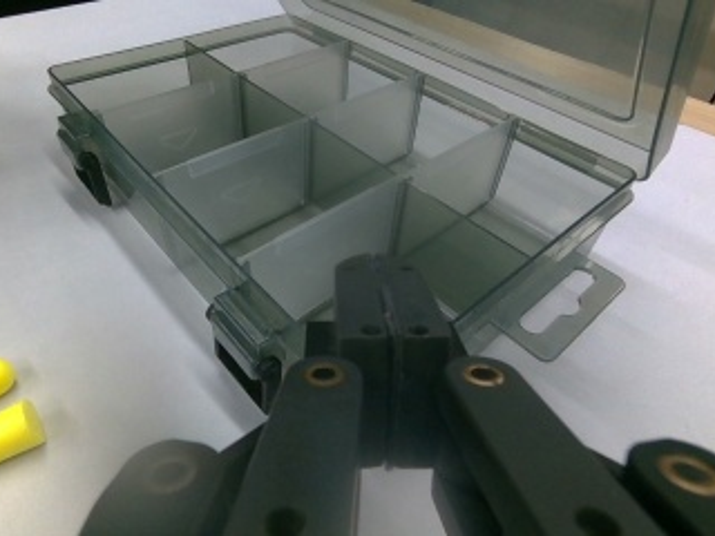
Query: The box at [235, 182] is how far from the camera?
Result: 17.0 cm, roughly.
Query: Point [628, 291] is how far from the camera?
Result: 18.5 cm, roughly.
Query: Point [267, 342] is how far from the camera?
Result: 11.5 cm, roughly.
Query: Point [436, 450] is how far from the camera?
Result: 7.7 cm, roughly.
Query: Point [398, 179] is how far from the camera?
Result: 15.3 cm, roughly.
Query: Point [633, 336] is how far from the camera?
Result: 17.0 cm, roughly.
